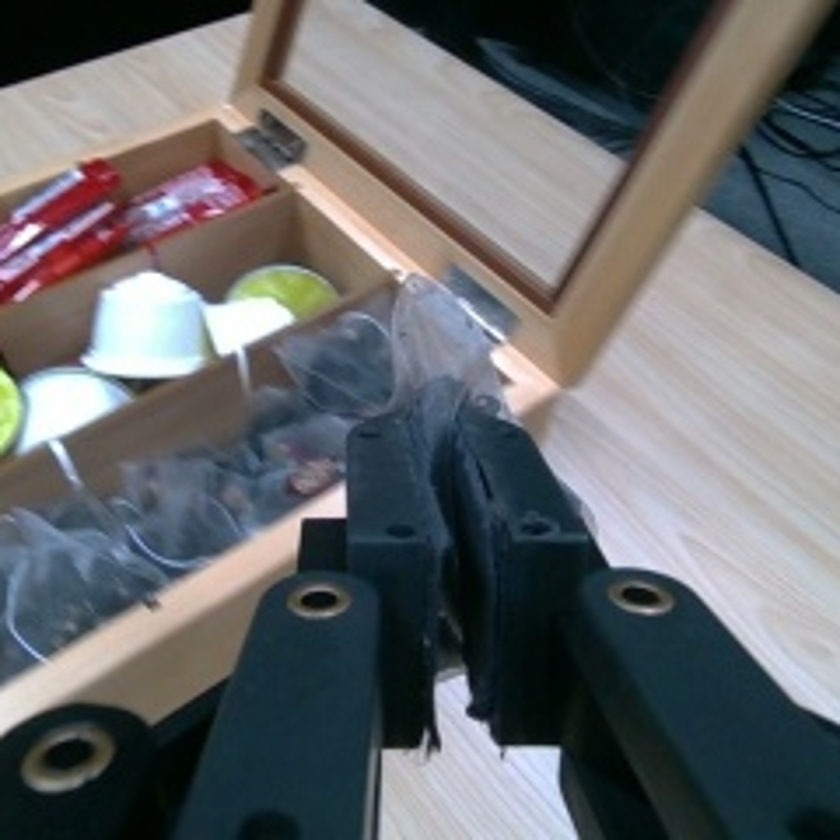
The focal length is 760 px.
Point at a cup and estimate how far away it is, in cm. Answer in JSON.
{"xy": [148, 341], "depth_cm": 28.1}
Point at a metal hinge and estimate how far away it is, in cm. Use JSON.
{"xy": [271, 141], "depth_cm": 34.8}
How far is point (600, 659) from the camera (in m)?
0.066
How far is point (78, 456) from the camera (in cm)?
25.1
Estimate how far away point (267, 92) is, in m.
0.352
